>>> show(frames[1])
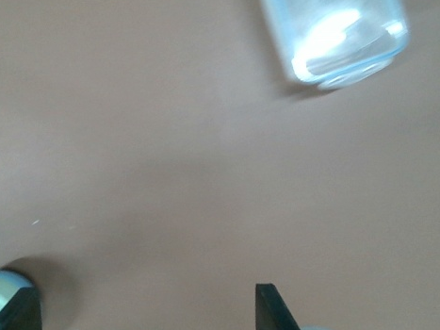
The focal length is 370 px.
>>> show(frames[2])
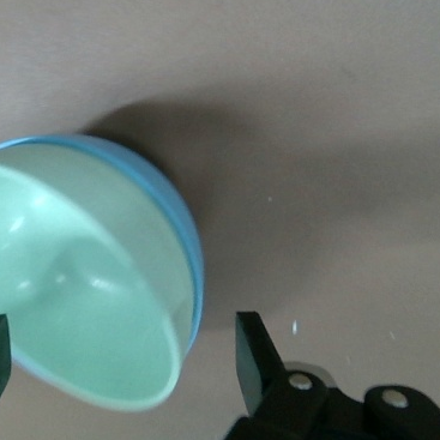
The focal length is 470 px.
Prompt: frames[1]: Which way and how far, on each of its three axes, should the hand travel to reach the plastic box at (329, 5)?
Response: 21.5 cm right, 22.1 cm up, 32.7 cm forward

